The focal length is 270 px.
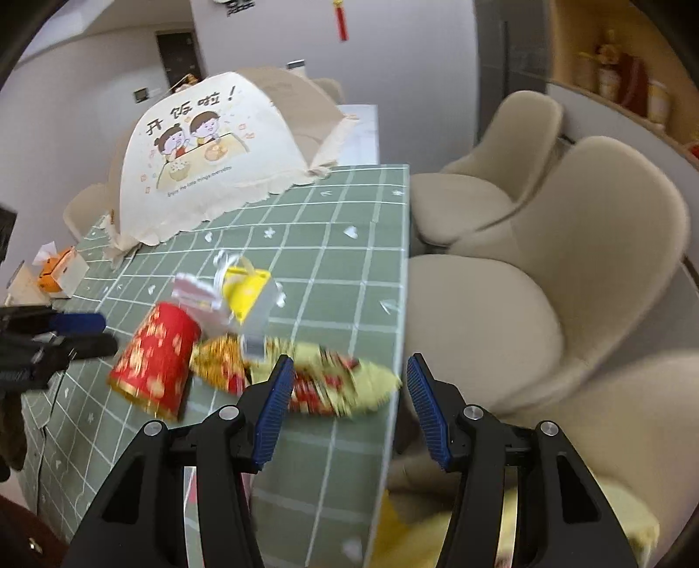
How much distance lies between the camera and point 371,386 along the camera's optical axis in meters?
0.166

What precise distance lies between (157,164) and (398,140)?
168.8cm

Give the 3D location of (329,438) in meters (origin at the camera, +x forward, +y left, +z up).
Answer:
(0.159, 0.013, -0.095)

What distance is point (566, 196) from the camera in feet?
1.463

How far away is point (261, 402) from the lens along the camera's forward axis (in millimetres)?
83

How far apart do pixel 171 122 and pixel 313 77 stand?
1488 millimetres

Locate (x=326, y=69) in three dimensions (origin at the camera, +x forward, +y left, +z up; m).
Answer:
(1.278, 0.147, 1.425)

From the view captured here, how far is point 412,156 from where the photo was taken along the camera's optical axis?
5.627 feet

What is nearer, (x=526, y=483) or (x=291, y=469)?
(x=526, y=483)

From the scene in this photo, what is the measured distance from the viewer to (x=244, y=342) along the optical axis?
18.3 cm

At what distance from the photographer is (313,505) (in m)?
0.130

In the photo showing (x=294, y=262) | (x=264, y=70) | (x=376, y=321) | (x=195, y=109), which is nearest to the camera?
(x=376, y=321)

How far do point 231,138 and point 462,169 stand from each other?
1.011 metres

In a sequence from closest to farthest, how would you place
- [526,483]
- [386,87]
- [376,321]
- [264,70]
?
[526,483] < [376,321] < [264,70] < [386,87]

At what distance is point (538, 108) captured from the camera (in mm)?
583

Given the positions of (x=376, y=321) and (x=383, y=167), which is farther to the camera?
(x=383, y=167)

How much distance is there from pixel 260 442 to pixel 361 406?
10.5 cm

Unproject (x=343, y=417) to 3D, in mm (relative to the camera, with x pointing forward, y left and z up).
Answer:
(167, 4, -83)

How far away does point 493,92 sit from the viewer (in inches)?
40.49

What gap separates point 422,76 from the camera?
4.107 feet

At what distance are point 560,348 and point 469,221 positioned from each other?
19.34 inches

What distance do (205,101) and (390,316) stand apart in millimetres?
470
